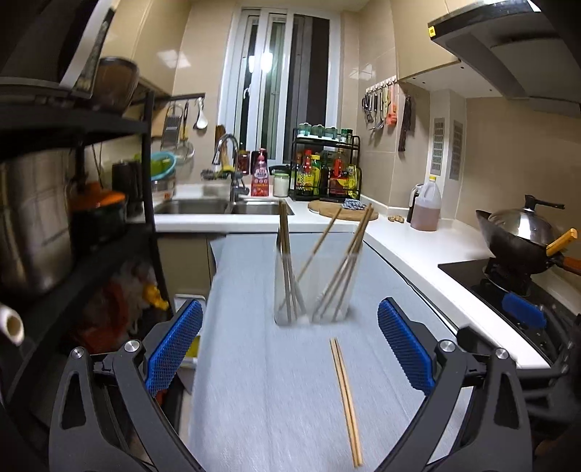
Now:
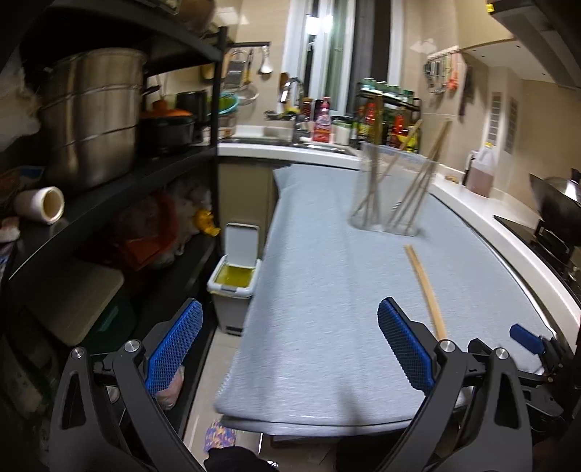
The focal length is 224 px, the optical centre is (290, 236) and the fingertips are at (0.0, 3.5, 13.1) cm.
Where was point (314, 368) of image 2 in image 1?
out of view
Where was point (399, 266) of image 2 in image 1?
[320, 369]
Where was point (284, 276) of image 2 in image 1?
[210, 396]
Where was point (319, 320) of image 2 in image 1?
[239, 438]
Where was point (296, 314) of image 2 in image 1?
[221, 433]
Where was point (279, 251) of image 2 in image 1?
[206, 366]
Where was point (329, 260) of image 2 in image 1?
[250, 375]
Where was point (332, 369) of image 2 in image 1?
out of view
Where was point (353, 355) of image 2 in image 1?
[268, 467]
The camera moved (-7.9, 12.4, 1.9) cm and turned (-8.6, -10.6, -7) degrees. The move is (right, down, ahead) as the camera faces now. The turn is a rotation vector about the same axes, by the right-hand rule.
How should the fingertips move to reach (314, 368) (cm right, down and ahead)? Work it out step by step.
Same point in image 1: out of view, so can't triangulate
Depth by eye: about 15.9 cm
Right of the camera: about 1.9 cm
Down from the camera: about 10.8 cm
Offset = (right, down, depth) - fingertips = (1.9, 10.8, 15.9) - (0.0, 3.5, 13.1) = (1.9, 7.3, 2.8) cm
Is that point where the fingertips would close? no
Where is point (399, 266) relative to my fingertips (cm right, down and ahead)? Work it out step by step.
Same point in image 1: (320, 369)
Lens distortion: too large to triangulate
Depth by eye: about 30.0 cm
Right of the camera: about 15.9 cm
Down from the camera: about 4.4 cm
Offset = (right, down, depth) - fingertips = (15.9, 4.4, 30.0) - (0.0, 3.5, 13.1) = (15.9, 0.9, 16.9) cm
Is that point where the fingertips would close? no
